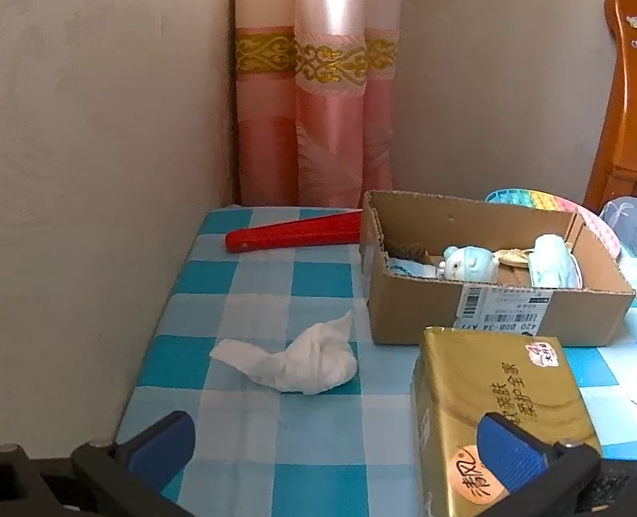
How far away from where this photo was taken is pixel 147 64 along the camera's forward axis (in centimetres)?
29.7

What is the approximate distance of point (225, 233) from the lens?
47.7cm

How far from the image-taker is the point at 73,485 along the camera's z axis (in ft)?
0.249

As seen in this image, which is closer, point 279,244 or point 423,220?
point 423,220

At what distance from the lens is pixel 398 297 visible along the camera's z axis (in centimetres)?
30.0

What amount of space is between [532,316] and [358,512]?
0.649ft

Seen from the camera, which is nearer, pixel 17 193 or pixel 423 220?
pixel 17 193

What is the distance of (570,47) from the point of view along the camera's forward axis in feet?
3.182

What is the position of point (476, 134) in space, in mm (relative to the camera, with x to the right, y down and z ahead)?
(434, -356, 1132)

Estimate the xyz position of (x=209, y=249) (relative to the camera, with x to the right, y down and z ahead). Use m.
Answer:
(-0.113, -0.011, 0.448)

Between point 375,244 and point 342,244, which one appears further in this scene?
point 342,244

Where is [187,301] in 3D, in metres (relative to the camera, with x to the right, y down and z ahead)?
(-0.115, 0.036, 0.373)

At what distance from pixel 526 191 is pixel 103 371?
0.586 meters

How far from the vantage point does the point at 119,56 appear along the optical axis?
0.811ft

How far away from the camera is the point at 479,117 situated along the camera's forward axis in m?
1.106

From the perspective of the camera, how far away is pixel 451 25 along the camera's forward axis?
0.983 meters

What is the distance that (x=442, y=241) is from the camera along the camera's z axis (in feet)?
1.386

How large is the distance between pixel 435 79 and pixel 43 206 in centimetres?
107.7

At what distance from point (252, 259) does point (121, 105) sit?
0.212m

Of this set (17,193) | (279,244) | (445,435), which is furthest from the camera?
(279,244)

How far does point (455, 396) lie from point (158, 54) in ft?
1.089

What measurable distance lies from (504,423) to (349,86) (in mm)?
476

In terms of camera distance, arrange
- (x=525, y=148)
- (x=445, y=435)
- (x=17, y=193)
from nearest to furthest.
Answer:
(x=17, y=193), (x=445, y=435), (x=525, y=148)
